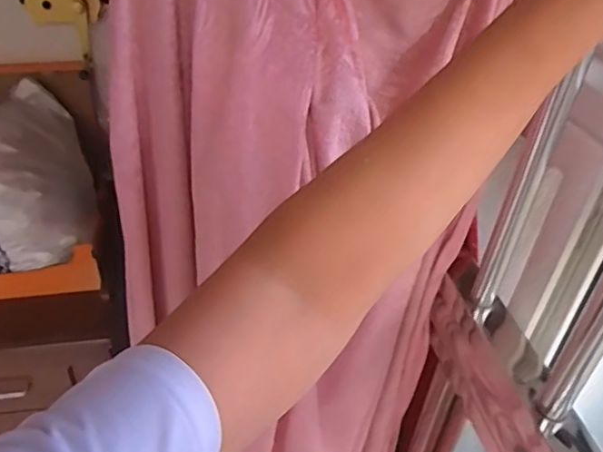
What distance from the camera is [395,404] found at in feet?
2.165

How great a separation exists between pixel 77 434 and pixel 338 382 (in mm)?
398

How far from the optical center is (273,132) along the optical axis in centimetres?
38.8

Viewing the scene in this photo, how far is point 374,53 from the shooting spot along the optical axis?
1.409ft

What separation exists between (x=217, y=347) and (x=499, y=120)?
0.588 ft

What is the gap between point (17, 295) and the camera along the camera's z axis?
3.214 feet

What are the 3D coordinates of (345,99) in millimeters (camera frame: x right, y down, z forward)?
(30, -87, 399)

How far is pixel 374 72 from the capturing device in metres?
0.437

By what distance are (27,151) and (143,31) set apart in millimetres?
601

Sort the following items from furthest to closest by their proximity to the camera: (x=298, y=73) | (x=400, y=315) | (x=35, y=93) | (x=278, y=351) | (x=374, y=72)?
(x=35, y=93), (x=400, y=315), (x=374, y=72), (x=298, y=73), (x=278, y=351)

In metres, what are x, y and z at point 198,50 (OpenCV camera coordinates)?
(-0.068, -0.116, 0.375)

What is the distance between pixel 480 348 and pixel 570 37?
1.210ft

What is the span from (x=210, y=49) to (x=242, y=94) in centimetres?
3.6

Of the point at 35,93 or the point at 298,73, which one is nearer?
the point at 298,73

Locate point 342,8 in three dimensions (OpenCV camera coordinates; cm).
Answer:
(2.7, -14.2, 37.8)

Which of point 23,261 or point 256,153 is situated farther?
point 23,261

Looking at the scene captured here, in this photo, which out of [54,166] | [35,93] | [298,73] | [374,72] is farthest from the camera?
[35,93]

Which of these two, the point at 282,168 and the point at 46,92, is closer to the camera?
the point at 282,168

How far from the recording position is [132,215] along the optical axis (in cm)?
45.0

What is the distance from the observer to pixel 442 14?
416mm

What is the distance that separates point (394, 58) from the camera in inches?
16.98

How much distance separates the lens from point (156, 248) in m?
0.462

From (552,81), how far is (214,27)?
20.0 centimetres
